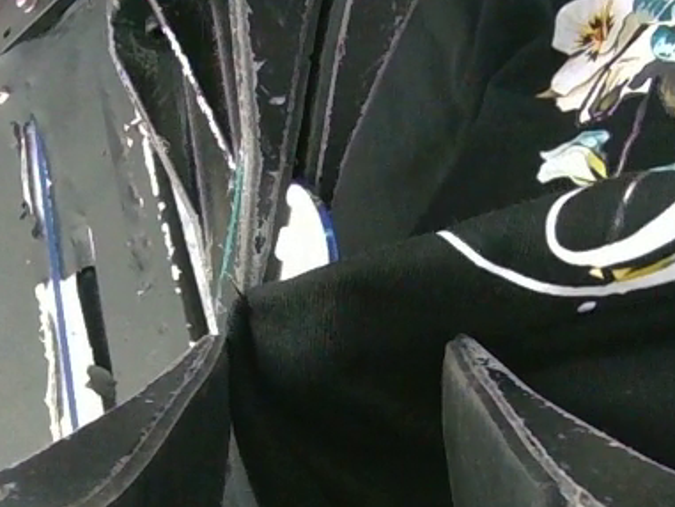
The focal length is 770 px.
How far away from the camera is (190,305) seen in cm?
27.5

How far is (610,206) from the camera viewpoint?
5.10 inches

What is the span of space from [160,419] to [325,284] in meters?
0.05

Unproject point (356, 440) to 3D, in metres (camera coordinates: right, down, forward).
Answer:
(0.004, 0.038, 0.154)

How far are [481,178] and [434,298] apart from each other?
98 millimetres

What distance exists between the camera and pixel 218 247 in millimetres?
160

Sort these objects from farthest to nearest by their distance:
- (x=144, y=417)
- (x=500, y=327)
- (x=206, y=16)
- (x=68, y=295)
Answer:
(x=68, y=295), (x=206, y=16), (x=500, y=327), (x=144, y=417)

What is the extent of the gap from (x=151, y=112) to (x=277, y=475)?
0.08 m

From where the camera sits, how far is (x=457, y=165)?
23.3 centimetres

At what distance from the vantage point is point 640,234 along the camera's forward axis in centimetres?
12.9

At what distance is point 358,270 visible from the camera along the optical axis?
0.454 ft

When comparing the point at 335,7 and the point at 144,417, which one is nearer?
the point at 144,417

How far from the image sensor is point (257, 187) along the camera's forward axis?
145 millimetres

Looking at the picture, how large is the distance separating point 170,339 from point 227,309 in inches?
5.10

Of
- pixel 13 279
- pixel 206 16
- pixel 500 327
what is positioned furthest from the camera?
pixel 13 279

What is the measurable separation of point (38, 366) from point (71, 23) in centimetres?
18.3

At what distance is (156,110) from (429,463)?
9.8 centimetres

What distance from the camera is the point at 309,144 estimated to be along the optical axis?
147 mm

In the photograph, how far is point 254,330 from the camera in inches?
5.76

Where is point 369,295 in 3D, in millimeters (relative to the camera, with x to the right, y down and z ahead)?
(6, 8, 138)

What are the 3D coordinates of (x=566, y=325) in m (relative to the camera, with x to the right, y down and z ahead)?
(0.042, 0.013, 0.139)

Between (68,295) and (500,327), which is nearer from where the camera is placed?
(500,327)

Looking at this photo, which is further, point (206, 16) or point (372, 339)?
point (206, 16)
